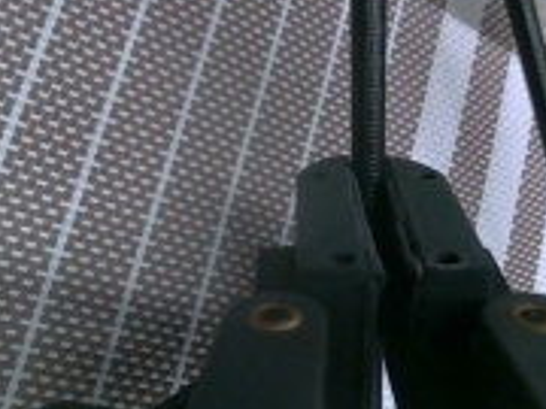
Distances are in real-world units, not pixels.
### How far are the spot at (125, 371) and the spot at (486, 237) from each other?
3.4 in

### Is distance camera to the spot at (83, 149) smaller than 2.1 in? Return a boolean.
false

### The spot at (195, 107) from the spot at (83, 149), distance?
0.8 in

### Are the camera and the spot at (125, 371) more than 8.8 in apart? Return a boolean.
false

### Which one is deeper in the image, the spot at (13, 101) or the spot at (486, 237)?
the spot at (486, 237)

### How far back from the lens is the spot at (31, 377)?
4.1 in

